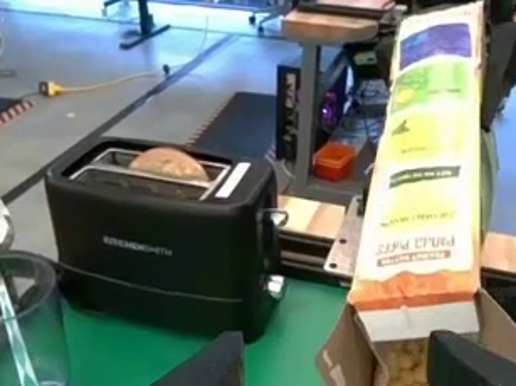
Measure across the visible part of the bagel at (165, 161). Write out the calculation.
Actual span: about 7.2 cm
Endpoints: (135, 157), (202, 167)
Span in the image = sqrt((202 - 135)^2 + (167 - 157)^2) = 68 px
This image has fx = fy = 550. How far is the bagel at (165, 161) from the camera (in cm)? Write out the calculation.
Distance = focal length * actual span / span in the image = 550 * 7.2 / 68 = 58.2 cm
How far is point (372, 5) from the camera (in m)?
1.975
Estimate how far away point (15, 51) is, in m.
4.211
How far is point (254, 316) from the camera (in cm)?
56.5
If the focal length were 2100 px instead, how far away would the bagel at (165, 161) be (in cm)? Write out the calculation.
Distance = focal length * actual span / span in the image = 2100 * 7.2 / 68 = 222.4 cm
